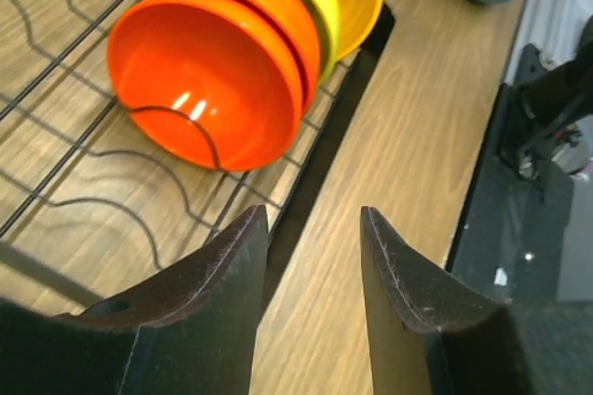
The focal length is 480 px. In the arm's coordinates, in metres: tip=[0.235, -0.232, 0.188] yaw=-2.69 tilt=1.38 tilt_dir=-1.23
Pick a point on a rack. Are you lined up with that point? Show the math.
Rack: pixel (64, 209)
Where the gripper would land if it went straight down: (179, 304)
Offset right in the image ~ -0.073 m
Offset up in the image ~ 0.045 m
Image right, in the arm's axes = (cos(yaw), sin(yaw)) = (cos(-2.69), sin(-2.69)) = (-0.900, -0.436)
Image up, in the arm's axes = (-sin(yaw), cos(yaw)) = (0.436, -0.900)
Move = offset right * image right + offset up * image up = -0.073 * (-0.900, -0.436) + 0.045 * (0.436, -0.900) = (0.085, -0.009) m
Target = tip + move = (0.235, -0.232) + (0.085, -0.009) = (0.320, -0.241) m
Length of the move = sqrt(0.085**2 + (-0.009)**2) = 0.085 m
Lined up (within 0.02 m)? 0.085 >= 0.02, so no
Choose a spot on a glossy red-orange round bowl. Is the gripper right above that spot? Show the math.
Glossy red-orange round bowl: pixel (200, 70)
Where the gripper would land if it went straight down: (179, 304)
Offset right in the image ~ -0.019 m (measured in the arm's xy plane; from this camera angle, the point appears right of the landing spot)
Offset up in the image ~ 0.125 m
Image right, in the arm's axes = (cos(yaw), sin(yaw)) = (cos(-2.69), sin(-2.69)) = (-0.900, -0.436)
Image up, in the arm's axes = (-sin(yaw), cos(yaw)) = (0.436, -0.900)
Move = offset right * image right + offset up * image up = -0.019 * (-0.900, -0.436) + 0.125 * (0.436, -0.900) = (0.072, -0.104) m
Target = tip + move = (0.235, -0.232) + (0.072, -0.104) = (0.307, -0.336) m
Length of the move = sqrt(0.072**2 + (-0.104)**2) = 0.126 m
Lined up (within 0.02 m)? 0.126 >= 0.02, so no
